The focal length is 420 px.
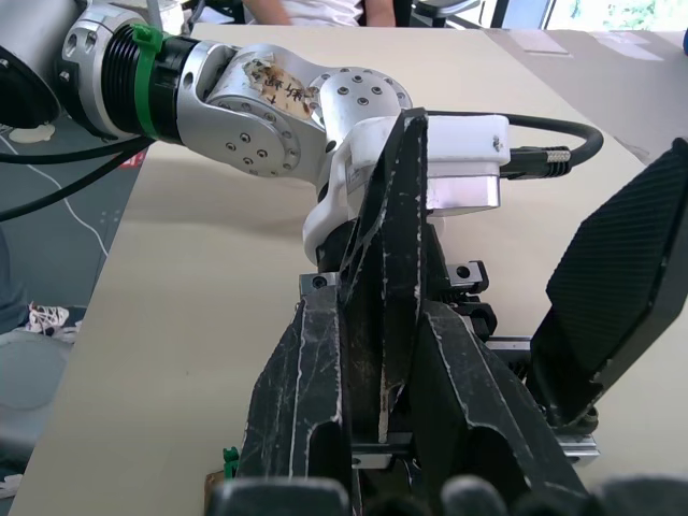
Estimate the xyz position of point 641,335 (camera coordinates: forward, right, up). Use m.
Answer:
(0.083, 0.059, -0.016)

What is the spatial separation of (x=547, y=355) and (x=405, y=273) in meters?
0.065

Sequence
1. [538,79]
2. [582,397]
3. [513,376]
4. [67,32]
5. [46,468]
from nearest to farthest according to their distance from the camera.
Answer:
[513,376]
[582,397]
[46,468]
[67,32]
[538,79]

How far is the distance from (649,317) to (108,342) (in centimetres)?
20.3

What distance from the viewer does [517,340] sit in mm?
133

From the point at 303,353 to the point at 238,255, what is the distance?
0.181 meters

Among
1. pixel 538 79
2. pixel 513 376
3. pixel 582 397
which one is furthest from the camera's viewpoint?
pixel 538 79

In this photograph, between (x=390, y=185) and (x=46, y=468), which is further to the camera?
(x=46, y=468)

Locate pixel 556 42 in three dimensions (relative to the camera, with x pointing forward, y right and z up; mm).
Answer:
(575, 292, 292)

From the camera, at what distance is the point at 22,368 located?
31.3 cm

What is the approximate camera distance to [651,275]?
78mm

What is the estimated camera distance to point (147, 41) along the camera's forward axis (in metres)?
0.205

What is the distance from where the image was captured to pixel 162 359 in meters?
0.186

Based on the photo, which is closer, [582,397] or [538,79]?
[582,397]

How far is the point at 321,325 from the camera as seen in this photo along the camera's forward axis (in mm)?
74

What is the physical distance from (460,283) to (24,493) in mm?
167

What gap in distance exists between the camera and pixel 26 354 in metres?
0.320

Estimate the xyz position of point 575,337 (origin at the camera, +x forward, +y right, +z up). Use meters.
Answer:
(0.101, 0.056, -0.020)

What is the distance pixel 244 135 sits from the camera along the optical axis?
22.0 centimetres

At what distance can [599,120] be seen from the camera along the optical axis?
0.401 metres

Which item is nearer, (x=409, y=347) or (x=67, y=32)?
(x=409, y=347)

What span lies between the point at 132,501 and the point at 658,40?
80.5 centimetres

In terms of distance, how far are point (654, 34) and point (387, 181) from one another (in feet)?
2.543
